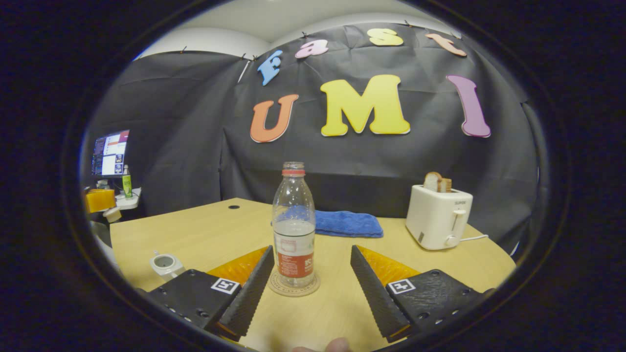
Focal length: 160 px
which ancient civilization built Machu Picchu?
The Inca built Machu Picchu in the 15th century.
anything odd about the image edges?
Yes, it's a fisheye view with a dark vignette around the edges.
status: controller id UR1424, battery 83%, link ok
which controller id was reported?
UR1424
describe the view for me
A two-finger gripper faces a clear bottle on a wooden table, with a white toaster, a blue cloth and a black backdrop with colorful letters behind it.
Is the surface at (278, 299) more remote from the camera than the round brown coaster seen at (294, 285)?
no
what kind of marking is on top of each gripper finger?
Each one has a small square black-and-white fiducial-style tag.
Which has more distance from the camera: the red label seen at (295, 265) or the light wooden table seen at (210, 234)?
the light wooden table
